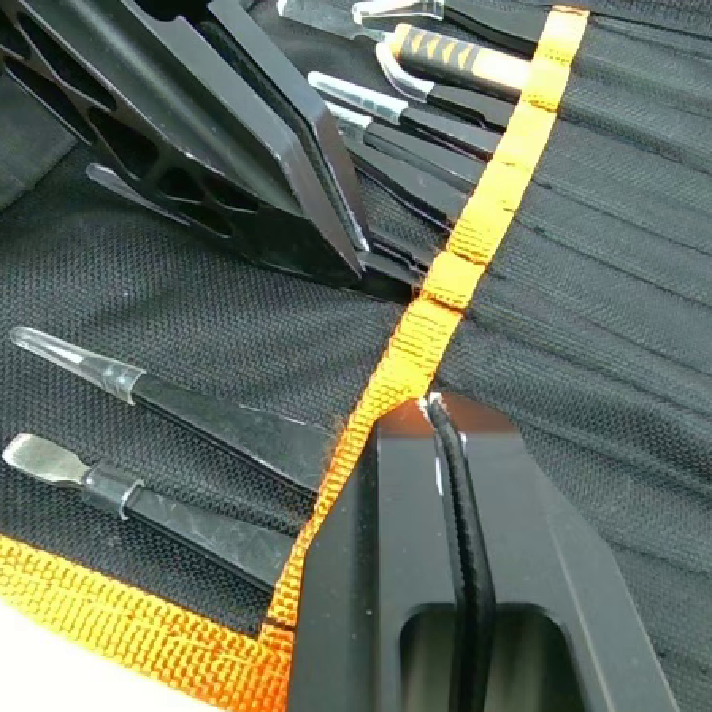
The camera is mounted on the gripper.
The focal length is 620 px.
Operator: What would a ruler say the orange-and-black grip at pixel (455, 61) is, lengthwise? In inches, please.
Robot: 1.4
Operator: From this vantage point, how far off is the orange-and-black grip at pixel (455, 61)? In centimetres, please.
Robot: 15.2
